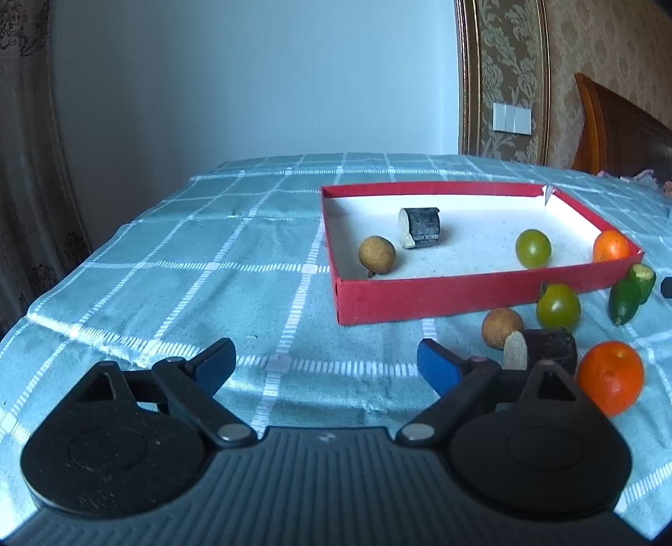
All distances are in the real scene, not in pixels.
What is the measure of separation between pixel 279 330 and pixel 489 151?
0.901 meters

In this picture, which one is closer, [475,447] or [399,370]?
[475,447]

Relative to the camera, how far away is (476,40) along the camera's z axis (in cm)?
63.5

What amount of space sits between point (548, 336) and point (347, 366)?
0.354 feet

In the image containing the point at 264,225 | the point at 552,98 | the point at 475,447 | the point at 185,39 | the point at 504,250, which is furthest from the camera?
the point at 552,98

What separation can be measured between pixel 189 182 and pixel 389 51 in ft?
2.092

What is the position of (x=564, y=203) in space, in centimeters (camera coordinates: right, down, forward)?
(30.1, -7.9, 30.8)

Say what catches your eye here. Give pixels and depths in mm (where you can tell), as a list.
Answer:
- green fruit [532, 248]: 215 mm
- curtain [25, 168]
- orange [611, 246]
- dark cut cylinder [420, 227]: 244 mm
- brown longan [377, 261]: 219 mm

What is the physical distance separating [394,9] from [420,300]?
2.897 ft

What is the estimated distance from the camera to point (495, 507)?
0.036 meters

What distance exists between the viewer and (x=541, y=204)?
0.341m

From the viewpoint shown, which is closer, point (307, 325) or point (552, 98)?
point (307, 325)

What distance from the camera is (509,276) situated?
0.559 ft

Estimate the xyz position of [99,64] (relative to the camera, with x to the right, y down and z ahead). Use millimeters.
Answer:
(-646, -573, 568)

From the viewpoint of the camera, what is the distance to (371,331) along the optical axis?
18.5 centimetres

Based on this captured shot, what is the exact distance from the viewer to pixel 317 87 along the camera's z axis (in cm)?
73.9

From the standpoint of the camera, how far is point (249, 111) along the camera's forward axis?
74.2cm

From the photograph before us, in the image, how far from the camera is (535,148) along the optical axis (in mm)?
829
